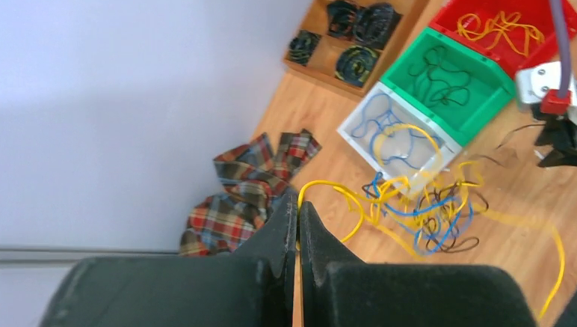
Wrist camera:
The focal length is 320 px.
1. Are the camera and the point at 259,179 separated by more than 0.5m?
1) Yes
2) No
1) Yes
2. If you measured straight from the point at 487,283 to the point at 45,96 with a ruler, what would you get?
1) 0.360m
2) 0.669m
2) 0.669m
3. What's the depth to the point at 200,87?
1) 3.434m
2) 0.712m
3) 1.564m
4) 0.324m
2) 0.712m
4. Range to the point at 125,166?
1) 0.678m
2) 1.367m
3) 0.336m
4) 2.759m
1) 0.678m
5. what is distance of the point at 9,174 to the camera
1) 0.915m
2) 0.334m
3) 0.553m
3) 0.553m
